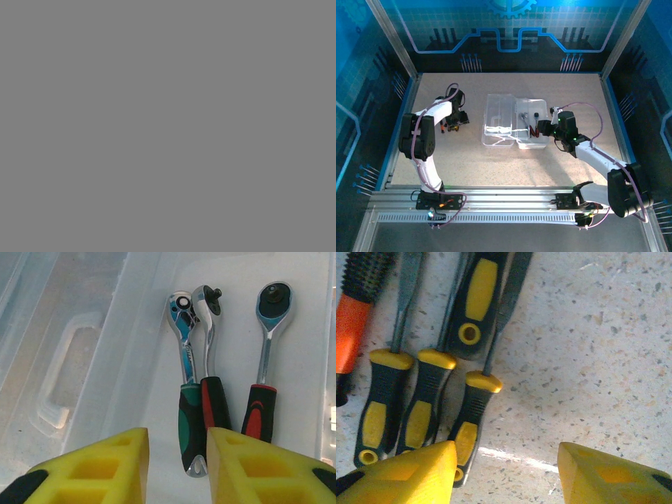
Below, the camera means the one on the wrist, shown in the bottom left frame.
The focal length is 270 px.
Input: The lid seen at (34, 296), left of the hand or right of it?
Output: Left.
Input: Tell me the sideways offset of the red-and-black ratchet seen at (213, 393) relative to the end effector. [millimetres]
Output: Right: 27 millimetres.
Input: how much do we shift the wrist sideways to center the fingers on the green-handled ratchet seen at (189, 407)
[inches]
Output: Right: 0.4 inches.
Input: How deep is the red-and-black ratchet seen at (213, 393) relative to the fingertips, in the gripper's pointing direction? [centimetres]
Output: 9.3 centimetres.
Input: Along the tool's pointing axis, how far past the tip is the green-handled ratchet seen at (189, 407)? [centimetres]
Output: 9.1 centimetres.
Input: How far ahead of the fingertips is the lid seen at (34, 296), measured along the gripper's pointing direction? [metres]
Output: 0.127 metres.
